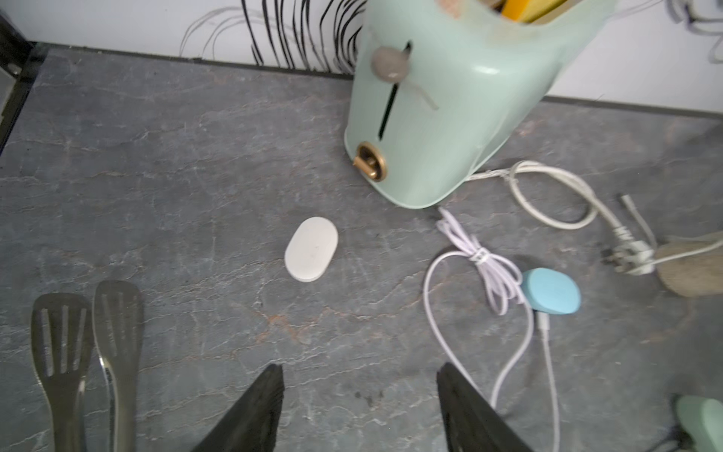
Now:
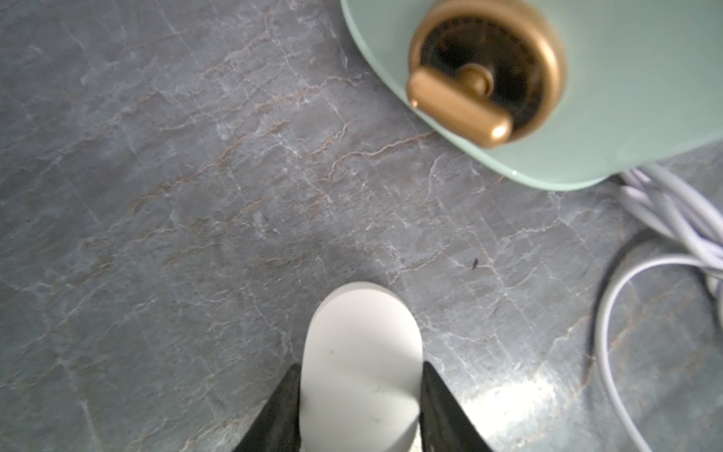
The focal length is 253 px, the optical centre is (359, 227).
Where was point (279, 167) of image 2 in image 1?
[310, 180]
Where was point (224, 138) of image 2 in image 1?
[293, 166]
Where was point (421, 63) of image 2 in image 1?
[357, 155]
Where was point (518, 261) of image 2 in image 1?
[396, 239]
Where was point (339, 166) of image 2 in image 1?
[332, 186]
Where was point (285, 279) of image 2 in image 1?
[301, 218]
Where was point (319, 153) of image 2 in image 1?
[326, 179]
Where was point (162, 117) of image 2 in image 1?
[275, 154]
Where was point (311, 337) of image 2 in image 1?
[308, 225]
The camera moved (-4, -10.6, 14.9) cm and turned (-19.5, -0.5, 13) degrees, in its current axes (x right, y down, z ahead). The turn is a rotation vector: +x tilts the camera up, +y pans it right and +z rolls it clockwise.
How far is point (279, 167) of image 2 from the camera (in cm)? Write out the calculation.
In image 1: (310, 180)
Lens distortion: small
Without the rotation = (310, 180) rotated by (19.5, 0.5, -13) degrees = (285, 96)
Parallax in y = 96 - 167 = -71 px
Pixels from centre = 96 - 227 = -131 px
Depth = (focal length * move down - pixels from centre * move ahead) / parallax = (253 * (-10.6) - (-131) * 14.9) / (-71) = (-2681.8 - (-1951.9)) / (-71) = -729.9 / (-71) = 10.3 cm
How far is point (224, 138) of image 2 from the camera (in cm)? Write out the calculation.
In image 1: (293, 166)
Lens distortion: small
Without the rotation = (293, 166) rotated by (19.5, 0.5, -13) degrees = (262, 84)
Parallax in y = 84 - 138 = -54 px
Pixels from centre = 84 - 227 = -143 px
Depth = (focal length * move down - pixels from centre * move ahead) / parallax = (253 * (-10.6) - (-143) * 14.9) / (-54) = (-2681.8 - (-2130.7)) / (-54) = -551.1 / (-54) = 10.2 cm
